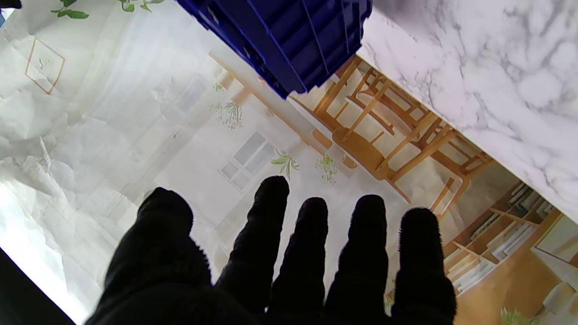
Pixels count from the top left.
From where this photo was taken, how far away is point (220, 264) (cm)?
66.8 cm
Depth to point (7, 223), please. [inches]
29.3 in
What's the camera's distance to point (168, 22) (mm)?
658 mm
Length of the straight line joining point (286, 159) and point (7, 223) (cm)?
87.7 cm
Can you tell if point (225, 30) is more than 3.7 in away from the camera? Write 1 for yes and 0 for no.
1
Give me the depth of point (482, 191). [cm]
60.4 cm
